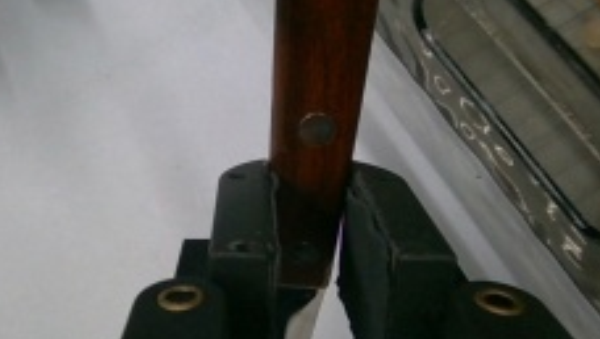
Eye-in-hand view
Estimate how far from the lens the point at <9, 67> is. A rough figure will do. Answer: It's roughly 23 cm from the lens.
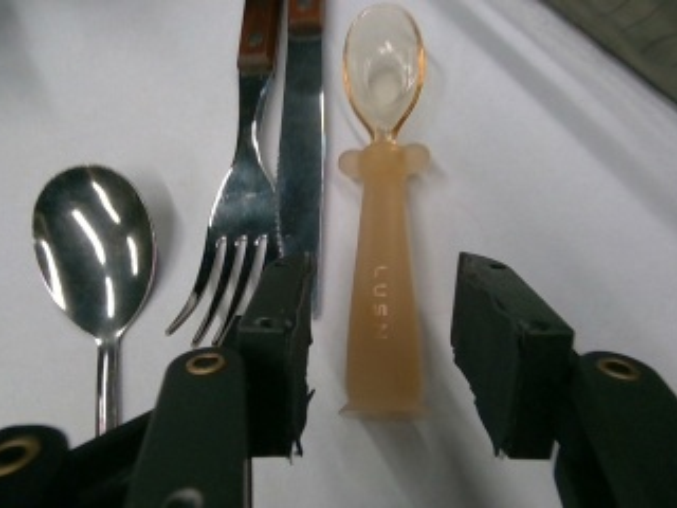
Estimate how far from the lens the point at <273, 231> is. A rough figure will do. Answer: It's roughly 14 cm from the lens.
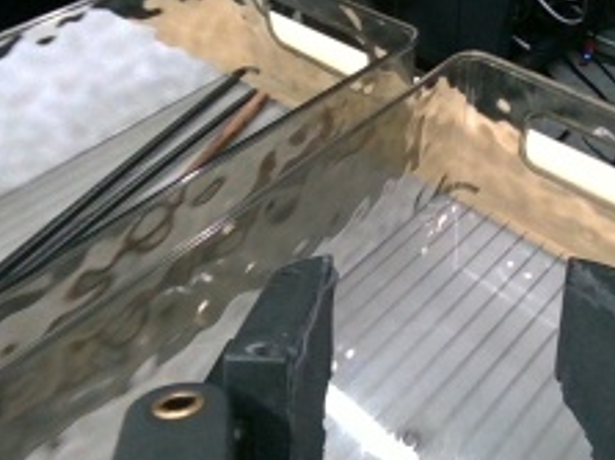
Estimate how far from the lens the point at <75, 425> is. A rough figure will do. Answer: It's roughly 21 cm from the lens.
